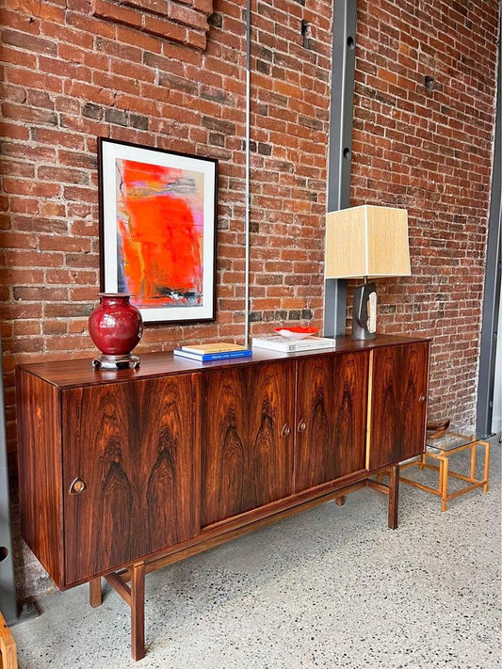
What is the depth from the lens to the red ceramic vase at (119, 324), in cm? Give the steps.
Edge pixels: (116, 293), (116, 355)
Actual span across the line of sight: about 24.4 cm
Span in pixels = 355 - 293 = 62 px
Focal length: about 520 px
Distance = focal length * actual span / span in pixels = 520 * 24.4 / 62 = 204.6 cm
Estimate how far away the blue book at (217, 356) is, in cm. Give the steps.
Edge pixels: (174, 356), (251, 356)
Actual span across the line of sight: about 34.9 cm
Span in pixels = 251 - 174 = 77 px
Distance = focal length * actual span / span in pixels = 520 * 34.9 / 77 = 235.7 cm
